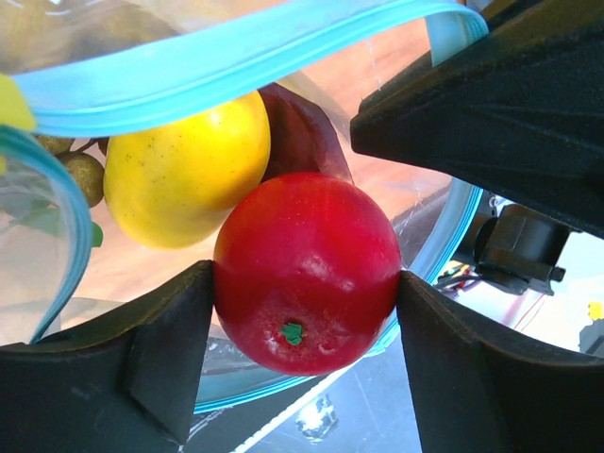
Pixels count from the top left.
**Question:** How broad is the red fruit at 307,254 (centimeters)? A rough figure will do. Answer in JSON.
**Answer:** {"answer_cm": 7}

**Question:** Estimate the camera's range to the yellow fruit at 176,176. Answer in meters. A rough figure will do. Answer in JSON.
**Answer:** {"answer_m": 0.14}

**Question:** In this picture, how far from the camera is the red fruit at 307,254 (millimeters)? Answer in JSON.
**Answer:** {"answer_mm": 115}

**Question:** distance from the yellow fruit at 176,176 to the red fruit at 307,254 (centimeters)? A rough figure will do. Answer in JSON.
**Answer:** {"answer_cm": 6}

